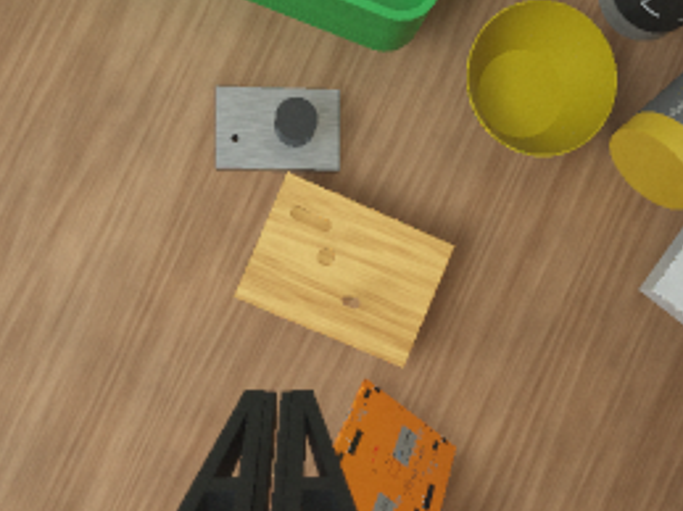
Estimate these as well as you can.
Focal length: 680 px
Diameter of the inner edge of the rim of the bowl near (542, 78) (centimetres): 8.4 centimeters
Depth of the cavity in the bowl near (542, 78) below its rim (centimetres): 3.2 centimeters
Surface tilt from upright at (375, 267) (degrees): 90 deg
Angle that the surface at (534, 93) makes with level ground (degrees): 0 deg
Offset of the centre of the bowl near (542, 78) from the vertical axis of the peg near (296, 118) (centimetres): 13.7 centimeters
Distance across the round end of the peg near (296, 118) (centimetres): 2.3 centimeters
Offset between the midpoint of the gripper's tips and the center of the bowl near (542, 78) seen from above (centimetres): 20.2 centimeters
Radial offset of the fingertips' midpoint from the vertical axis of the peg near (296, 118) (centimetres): 11.2 centimeters
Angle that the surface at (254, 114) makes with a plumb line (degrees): 90 deg
